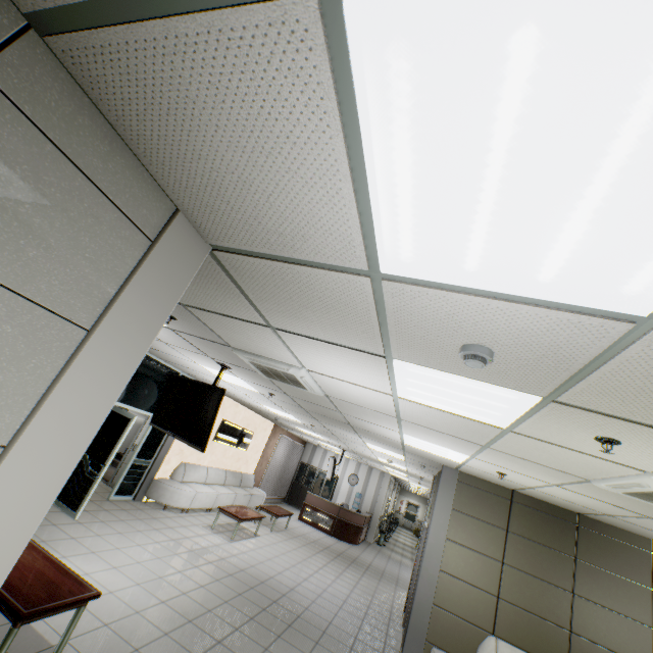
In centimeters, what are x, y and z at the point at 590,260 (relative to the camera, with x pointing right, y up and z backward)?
(81, 20, -101)

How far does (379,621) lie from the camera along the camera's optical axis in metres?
6.97

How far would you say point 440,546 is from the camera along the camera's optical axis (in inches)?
227

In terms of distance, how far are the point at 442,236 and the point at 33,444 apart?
5.59 ft

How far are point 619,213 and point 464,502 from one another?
6.51m

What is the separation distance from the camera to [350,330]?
2.16 meters

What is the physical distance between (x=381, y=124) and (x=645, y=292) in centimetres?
98

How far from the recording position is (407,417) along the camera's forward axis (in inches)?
152

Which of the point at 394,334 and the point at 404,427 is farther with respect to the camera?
the point at 404,427

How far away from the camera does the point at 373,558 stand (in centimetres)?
1284

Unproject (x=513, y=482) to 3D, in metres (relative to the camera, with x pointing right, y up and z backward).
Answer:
(2.97, -2.47, -5.19)

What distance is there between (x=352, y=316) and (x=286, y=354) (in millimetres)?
1496

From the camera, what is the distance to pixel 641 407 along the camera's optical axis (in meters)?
1.68

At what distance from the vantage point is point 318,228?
1343 mm

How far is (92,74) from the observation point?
107 centimetres

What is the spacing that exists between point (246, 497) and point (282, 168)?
12892 mm

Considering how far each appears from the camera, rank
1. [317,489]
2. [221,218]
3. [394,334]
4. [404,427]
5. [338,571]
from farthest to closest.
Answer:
[317,489] → [338,571] → [404,427] → [394,334] → [221,218]

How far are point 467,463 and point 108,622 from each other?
5.15 m

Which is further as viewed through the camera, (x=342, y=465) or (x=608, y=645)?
(x=342, y=465)

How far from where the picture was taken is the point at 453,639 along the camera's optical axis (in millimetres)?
5215

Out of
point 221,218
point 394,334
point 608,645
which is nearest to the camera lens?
point 221,218

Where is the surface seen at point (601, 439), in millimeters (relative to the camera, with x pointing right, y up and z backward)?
(1898, -778, -2254)
